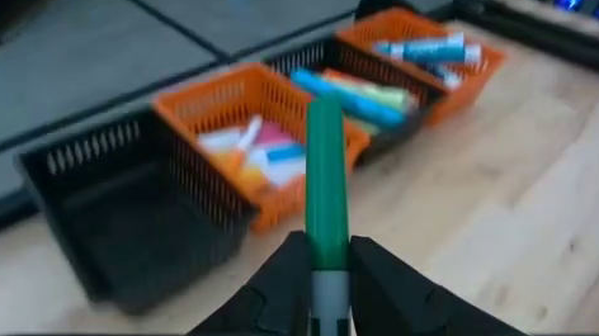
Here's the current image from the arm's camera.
(1) Need depth of the surface at x=325, y=109 from the camera. Answer in cm. Return JSON.
Solution: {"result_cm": 12}
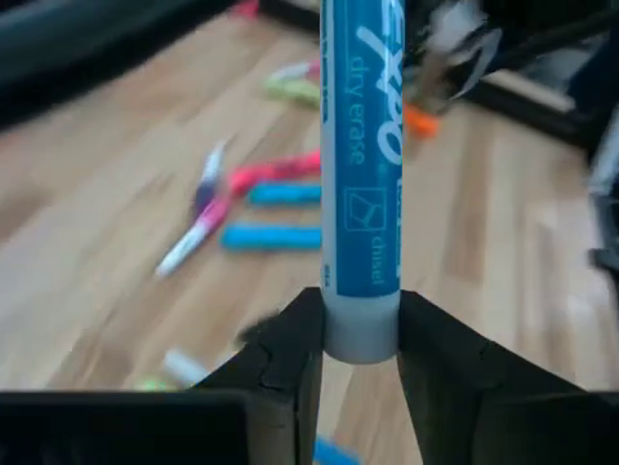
(2) Need depth of the surface at x=440, y=242 from the camera. Answer in cm. Return JSON.
Solution: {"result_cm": 41}
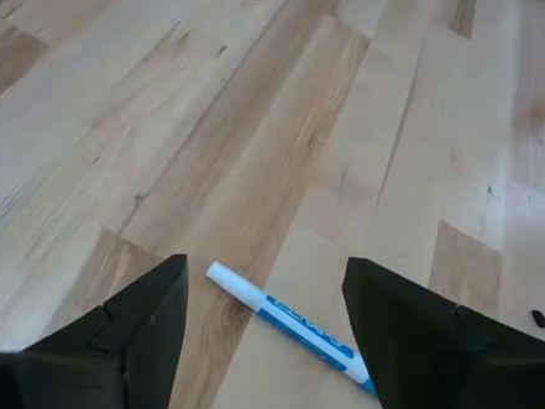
(3) Need depth of the surface at x=428, y=24 from the camera. Answer in cm. Return JSON.
Solution: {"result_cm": 39}
